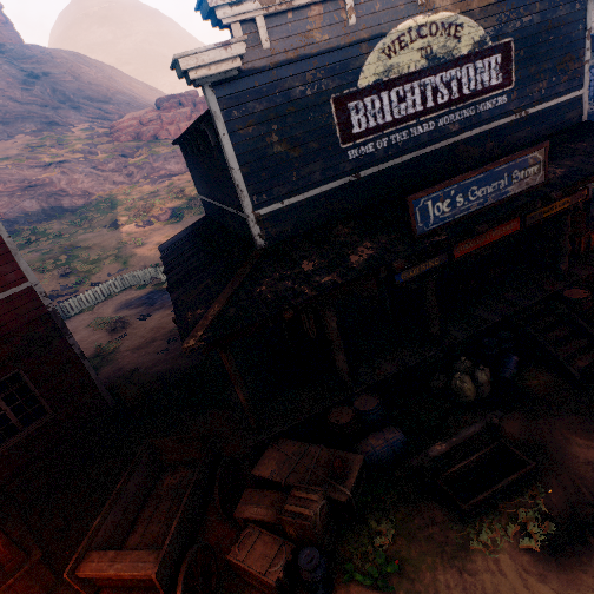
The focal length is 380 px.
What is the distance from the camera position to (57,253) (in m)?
29.5

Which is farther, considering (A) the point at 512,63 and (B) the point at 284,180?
(A) the point at 512,63

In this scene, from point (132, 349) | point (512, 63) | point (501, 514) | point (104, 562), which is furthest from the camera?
point (132, 349)

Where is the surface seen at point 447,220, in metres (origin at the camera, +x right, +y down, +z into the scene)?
(3.05, -1.54, 7.83)

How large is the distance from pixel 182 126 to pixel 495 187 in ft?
168

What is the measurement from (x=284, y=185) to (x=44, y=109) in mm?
65952

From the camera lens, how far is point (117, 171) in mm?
43778

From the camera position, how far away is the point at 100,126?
184 ft

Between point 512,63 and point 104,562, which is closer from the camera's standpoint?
point 104,562

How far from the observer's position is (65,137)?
5032 centimetres

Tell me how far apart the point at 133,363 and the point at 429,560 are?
41.6ft

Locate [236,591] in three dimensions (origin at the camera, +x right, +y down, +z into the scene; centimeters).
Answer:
(-104, 499, 620)

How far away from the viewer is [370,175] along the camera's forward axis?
9.09 metres

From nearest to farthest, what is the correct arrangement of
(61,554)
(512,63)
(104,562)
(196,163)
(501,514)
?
(104,562) → (501,514) → (61,554) → (512,63) → (196,163)

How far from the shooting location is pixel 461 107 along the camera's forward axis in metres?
9.45

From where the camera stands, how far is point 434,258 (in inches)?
316

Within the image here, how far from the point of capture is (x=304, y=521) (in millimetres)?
5848

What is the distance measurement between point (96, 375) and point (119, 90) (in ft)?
249

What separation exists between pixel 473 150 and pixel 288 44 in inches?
212

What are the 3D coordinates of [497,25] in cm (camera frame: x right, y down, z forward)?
(468, -634, 918)

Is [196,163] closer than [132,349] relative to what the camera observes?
Yes

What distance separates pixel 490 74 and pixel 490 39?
0.73 meters

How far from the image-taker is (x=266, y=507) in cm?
672
